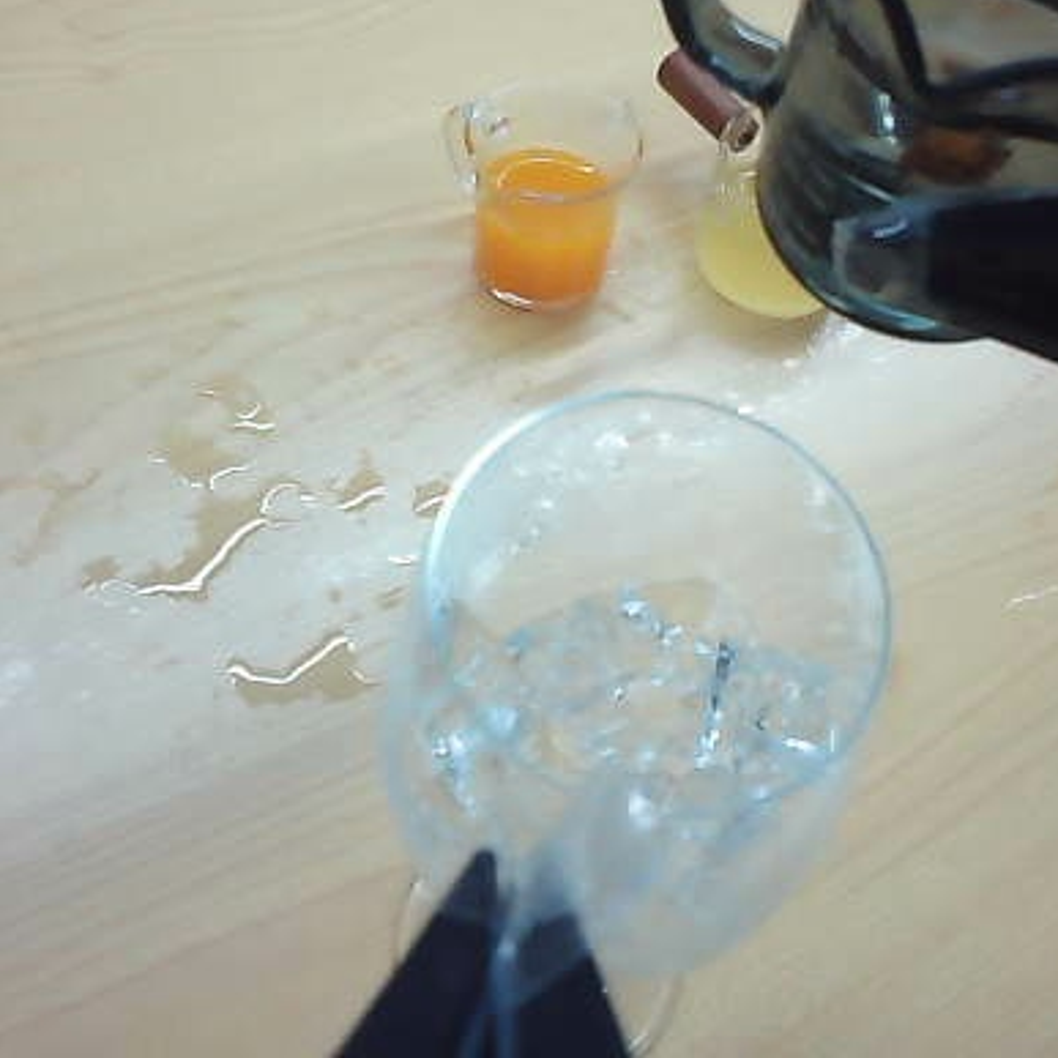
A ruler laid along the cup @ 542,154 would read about 8 centimetres.
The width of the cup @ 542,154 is 5 centimetres.
